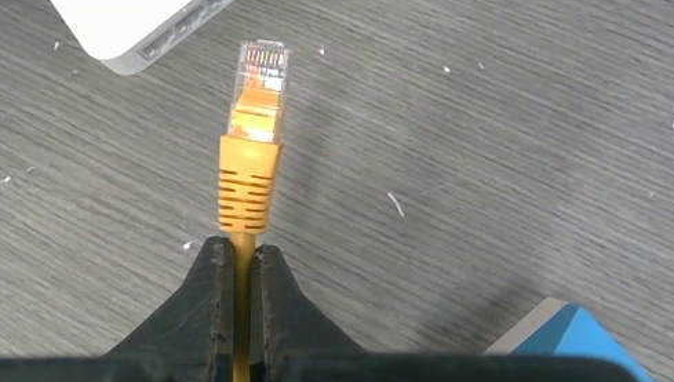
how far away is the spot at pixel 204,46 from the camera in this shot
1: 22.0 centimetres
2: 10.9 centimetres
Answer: 1
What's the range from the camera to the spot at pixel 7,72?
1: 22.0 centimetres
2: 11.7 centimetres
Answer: 1
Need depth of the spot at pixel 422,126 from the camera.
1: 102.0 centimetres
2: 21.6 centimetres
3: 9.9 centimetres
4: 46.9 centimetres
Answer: 2
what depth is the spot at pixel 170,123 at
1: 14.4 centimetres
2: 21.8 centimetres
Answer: 2
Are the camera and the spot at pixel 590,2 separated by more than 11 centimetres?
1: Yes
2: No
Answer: 1
